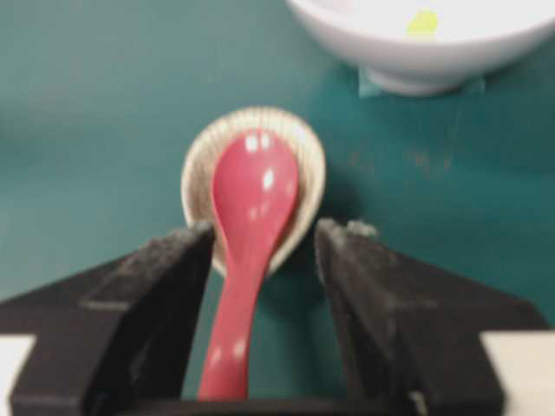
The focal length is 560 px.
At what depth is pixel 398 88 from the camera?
29.3 centimetres

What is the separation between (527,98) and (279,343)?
0.601ft

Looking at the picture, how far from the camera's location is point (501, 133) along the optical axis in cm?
27.9

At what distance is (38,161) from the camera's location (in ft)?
0.98

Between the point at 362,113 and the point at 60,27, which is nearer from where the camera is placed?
the point at 362,113

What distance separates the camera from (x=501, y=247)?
242 mm

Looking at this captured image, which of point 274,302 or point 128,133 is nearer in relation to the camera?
point 274,302

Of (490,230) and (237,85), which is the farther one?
(237,85)

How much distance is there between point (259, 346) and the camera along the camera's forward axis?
0.23m

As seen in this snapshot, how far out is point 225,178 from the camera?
0.24m

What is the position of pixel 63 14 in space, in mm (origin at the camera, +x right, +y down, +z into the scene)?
(-141, -136, 379)

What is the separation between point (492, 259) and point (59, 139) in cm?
23.0

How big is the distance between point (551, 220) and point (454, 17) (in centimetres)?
13.5

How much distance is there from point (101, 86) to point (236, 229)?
0.16 metres

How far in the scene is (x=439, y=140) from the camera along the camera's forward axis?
0.922ft

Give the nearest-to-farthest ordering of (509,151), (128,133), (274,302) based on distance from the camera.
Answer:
1. (274,302)
2. (509,151)
3. (128,133)

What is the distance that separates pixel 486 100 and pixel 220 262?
16.9 cm

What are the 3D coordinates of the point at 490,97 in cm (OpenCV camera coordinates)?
(11.3, -6.2, 29.5)

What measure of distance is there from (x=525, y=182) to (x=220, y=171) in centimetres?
14.0

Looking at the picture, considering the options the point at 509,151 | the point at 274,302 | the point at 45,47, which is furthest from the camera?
the point at 45,47

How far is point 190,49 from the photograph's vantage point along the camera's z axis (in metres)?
0.34

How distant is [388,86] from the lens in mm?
294

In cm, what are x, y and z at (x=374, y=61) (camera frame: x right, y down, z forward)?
(4.4, -6.7, 24.7)
